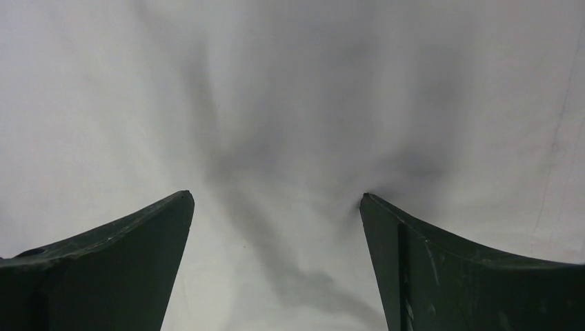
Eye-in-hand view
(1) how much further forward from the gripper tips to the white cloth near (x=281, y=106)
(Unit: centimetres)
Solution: 3 cm
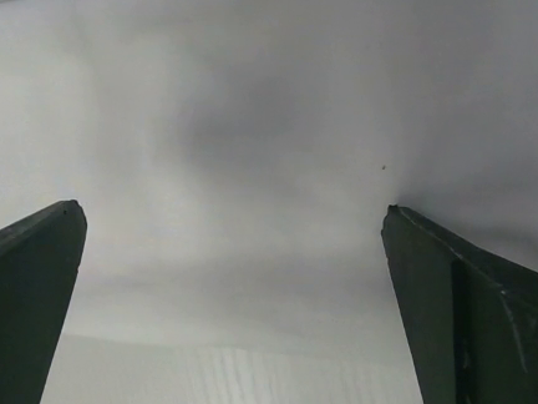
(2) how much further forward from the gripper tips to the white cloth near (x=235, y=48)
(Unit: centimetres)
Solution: 4 cm
